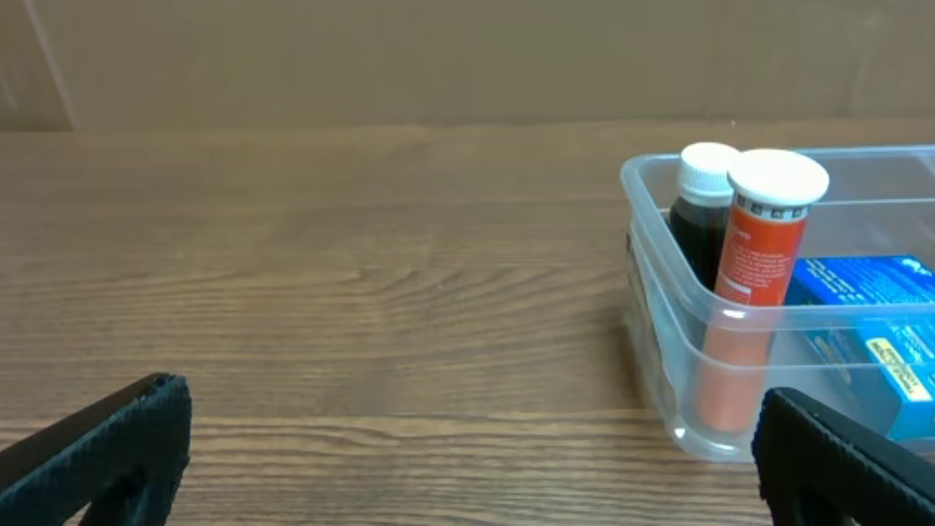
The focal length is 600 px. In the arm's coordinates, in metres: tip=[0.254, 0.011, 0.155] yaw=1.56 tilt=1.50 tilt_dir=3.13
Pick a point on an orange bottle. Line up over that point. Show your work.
Orange bottle: at (756, 271)
Going straight down, the gripper lands: below the image
Error right in the image ≈ 0.111 m
Error up in the image ≈ 0.120 m
Image right, in the arm's axes = (cos(yaw), sin(yaw)) = (cos(1.56), sin(1.56)) = (0.011, 1.000)
Image up, in the arm's axes = (-sin(yaw), cos(yaw)) = (-1.000, 0.011)
Move = error right · image right + error up · image up = 0.111 · (0.011, 1.000) + 0.120 · (-1.000, 0.011) = (-0.119, 0.112) m
New position = tip + move = (0.254, 0.011) + (-0.119, 0.112) = (0.135, 0.123) m
Distance to move = √((-0.119)² + 0.112²) = 0.163 m
Lined up already (within 0.02 m)? 0.163 ≥ 0.02, so no
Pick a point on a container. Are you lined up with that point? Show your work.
Container: at (652, 280)
Going straight down, the gripper lands: below the image
Error right in the image ≈ 0.082 m
Error up in the image ≈ 0.150 m
Image right, in the arm's axes = (cos(yaw), sin(yaw)) = (cos(1.56), sin(1.56)) = (0.011, 1.000)
Image up, in the arm's axes = (-sin(yaw), cos(yaw)) = (-1.000, 0.011)
Move = error right · image right + error up · image up = 0.082 · (0.011, 1.000) + 0.150 · (-1.000, 0.011) = (-0.149, 0.084) m
New position = tip + move = (0.254, 0.011) + (-0.149, 0.084) = (0.105, 0.095) m
Distance to move = √((-0.149)² + 0.084²) = 0.171 m
Lined up (within 0.02 m)? 0.171 ≥ 0.02, so no
